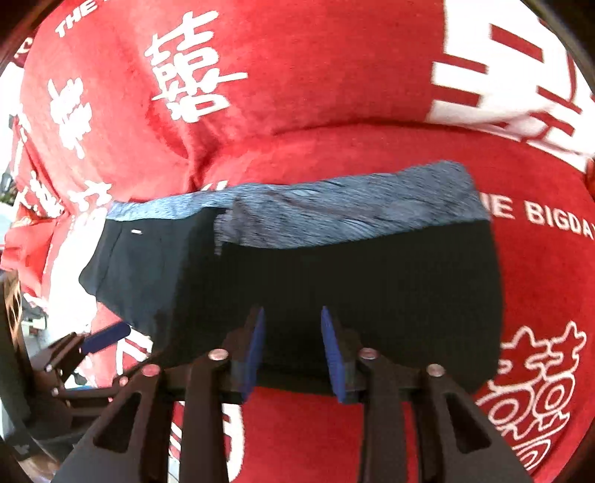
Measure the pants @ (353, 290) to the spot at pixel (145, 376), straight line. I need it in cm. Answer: Roughly 13.5 centimeters
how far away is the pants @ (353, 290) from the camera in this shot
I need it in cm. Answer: Roughly 15.5 centimeters
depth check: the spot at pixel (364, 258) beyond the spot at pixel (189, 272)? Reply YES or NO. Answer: NO
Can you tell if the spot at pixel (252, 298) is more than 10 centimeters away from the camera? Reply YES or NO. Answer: YES
